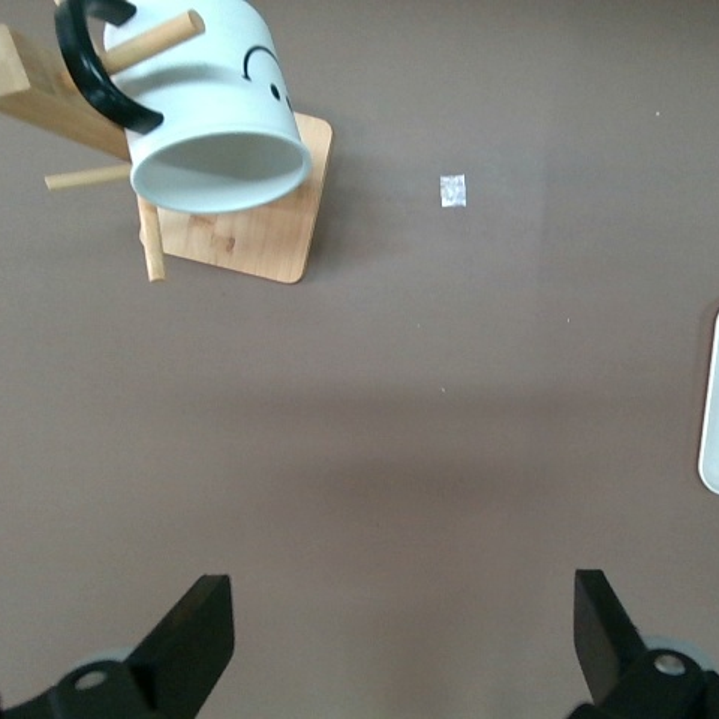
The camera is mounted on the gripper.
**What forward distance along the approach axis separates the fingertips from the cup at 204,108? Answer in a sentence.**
The forward offset of the cup at 204,108 from the gripper's fingertips along the gripper's axis is 13.1 cm.

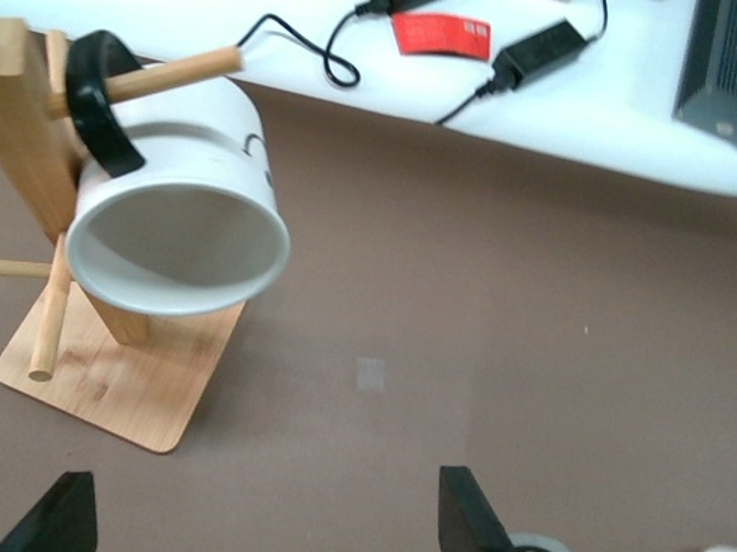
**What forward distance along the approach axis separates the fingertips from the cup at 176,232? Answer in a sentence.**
The forward offset of the cup at 176,232 from the gripper's fingertips along the gripper's axis is 12.7 cm.

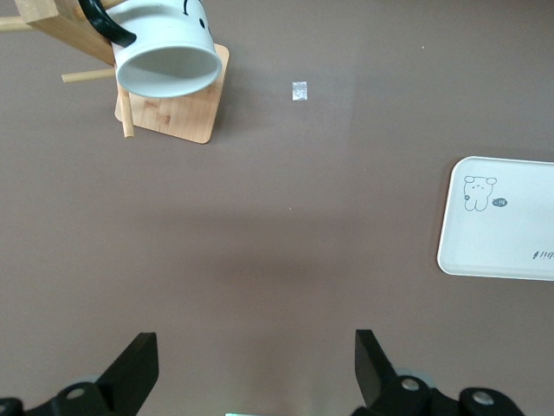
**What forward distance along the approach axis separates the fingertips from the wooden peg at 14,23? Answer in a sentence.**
The forward offset of the wooden peg at 14,23 from the gripper's fingertips along the gripper's axis is 10.2 cm.

